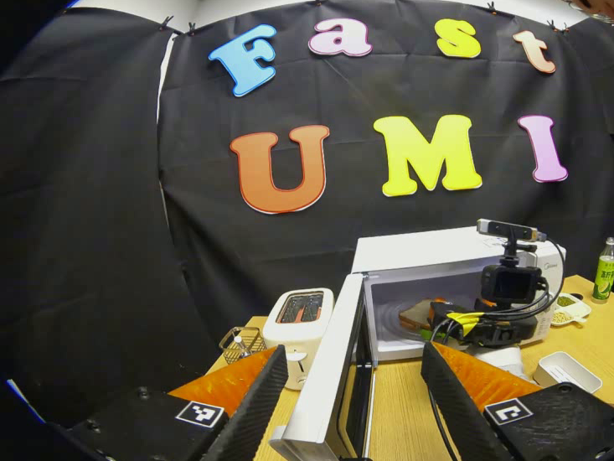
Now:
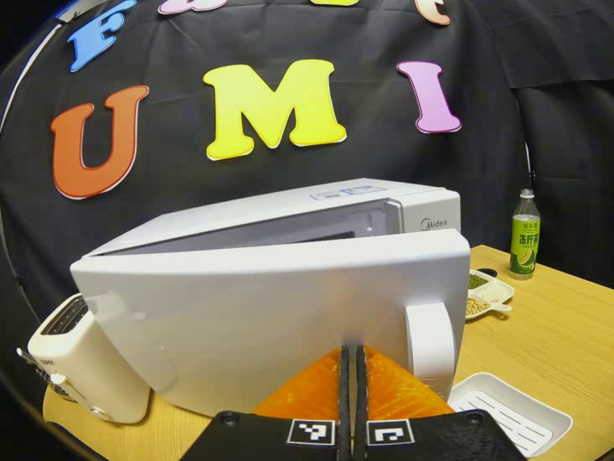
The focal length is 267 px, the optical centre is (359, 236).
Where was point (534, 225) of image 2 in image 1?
[613, 265]
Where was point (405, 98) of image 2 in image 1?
[524, 150]
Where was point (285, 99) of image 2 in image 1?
[438, 150]
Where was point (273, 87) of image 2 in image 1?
[428, 139]
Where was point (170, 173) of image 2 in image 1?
[352, 202]
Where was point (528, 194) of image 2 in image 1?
[611, 241]
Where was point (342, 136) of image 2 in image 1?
[479, 183]
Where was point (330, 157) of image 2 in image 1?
[470, 199]
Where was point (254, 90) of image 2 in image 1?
[414, 141]
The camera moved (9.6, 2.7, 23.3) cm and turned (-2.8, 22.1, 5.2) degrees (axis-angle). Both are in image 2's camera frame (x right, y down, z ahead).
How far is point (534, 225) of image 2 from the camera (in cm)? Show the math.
Same point in image 1: (613, 265)
Lens distortion: too large to triangulate
Depth by eye ≈ 43.0 cm
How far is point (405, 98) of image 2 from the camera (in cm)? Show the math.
Same point in image 1: (524, 150)
Lens distortion: too large to triangulate
Depth by eye ≈ 67.0 cm
